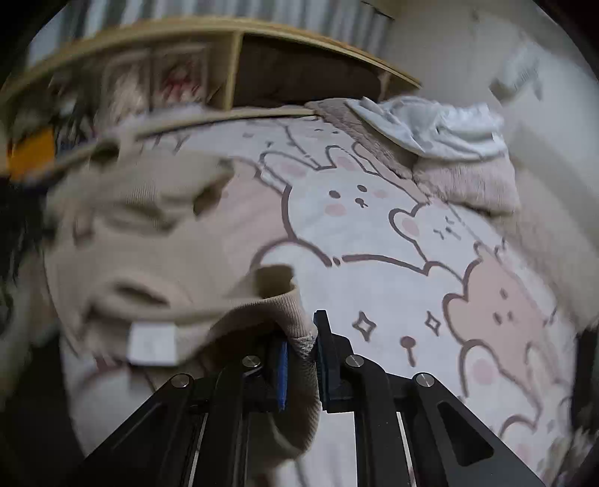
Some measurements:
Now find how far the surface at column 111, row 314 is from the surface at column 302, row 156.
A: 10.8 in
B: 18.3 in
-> B
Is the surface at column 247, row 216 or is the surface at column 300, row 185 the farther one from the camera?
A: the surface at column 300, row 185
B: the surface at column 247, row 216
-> A
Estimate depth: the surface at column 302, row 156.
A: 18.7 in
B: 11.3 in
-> A
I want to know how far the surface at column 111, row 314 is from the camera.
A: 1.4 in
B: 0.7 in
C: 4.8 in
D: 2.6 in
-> C
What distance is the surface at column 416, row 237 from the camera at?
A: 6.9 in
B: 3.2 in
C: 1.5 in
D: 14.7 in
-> D
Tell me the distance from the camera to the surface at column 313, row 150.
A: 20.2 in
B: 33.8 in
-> A
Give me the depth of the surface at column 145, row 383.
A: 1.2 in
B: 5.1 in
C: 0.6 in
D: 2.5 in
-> B
